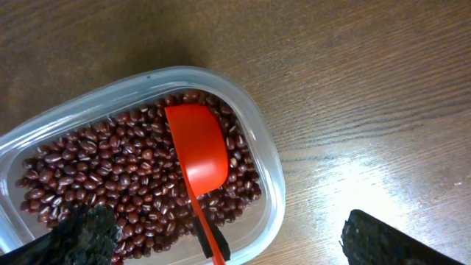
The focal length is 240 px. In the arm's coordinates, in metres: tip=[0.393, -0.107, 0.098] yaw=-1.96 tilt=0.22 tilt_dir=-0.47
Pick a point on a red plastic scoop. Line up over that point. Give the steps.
Red plastic scoop: pixel (199, 140)
Where the gripper would land: (232, 167)
Offset right in the image ≈ -0.019 m
Offset up in the image ≈ 0.020 m
Image right, in the arm's axes = (cos(yaw), sin(yaw)) = (cos(-1.96), sin(-1.96)) = (-0.379, -0.925)
Image up, in the arm's axes = (-sin(yaw), cos(yaw)) = (0.925, -0.379)
Move = offset right × image right + offset up × image up = -0.019 × (-0.379, -0.925) + 0.020 × (0.925, -0.379) = (0.026, 0.010) m
Target = tip + move = (0.393, -0.107) + (0.026, 0.010) = (0.419, -0.097) m
Length of the move = √(0.026² + 0.010²) = 0.028 m
Already lined up (within 0.02 m)? 0.028 ≥ 0.02, so no
